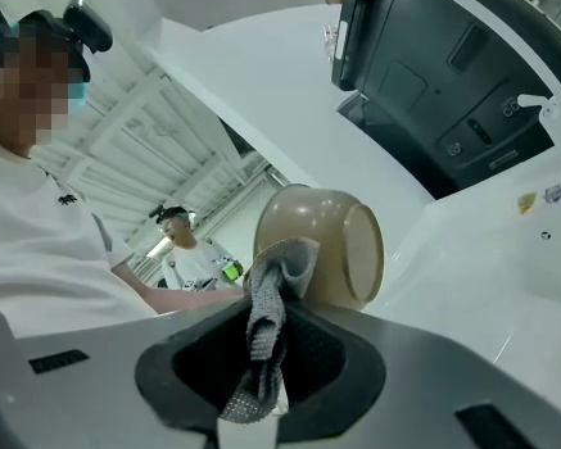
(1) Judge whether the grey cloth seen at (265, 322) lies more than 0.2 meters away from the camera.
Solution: nope
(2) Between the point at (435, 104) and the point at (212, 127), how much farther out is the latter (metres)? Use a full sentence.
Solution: The additional distance from the camera to the point at (212, 127), beyond the point at (435, 104), is 1.68 meters.
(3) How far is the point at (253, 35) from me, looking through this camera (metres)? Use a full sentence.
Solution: In camera coordinates, the point at (253, 35) has a depth of 1.67 meters.
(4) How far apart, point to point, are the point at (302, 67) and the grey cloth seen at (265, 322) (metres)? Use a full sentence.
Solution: The 3D distance between the point at (302, 67) and the grey cloth seen at (265, 322) comes to 2.17 meters.
